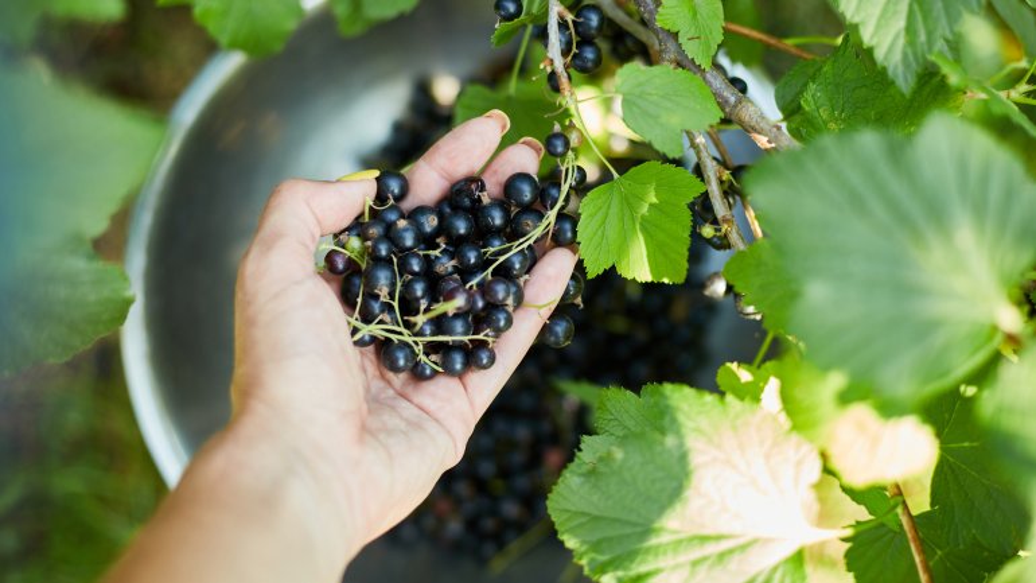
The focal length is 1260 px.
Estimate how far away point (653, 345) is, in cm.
60.3
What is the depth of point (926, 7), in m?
0.351
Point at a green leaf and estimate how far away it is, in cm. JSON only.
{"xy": [863, 97], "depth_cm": 38.8}
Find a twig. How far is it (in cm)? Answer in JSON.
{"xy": [716, 191], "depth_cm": 40.4}
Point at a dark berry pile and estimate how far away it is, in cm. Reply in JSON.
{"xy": [451, 268], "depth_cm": 41.3}
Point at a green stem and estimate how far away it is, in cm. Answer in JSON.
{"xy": [520, 61], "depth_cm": 45.4}
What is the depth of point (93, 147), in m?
0.281
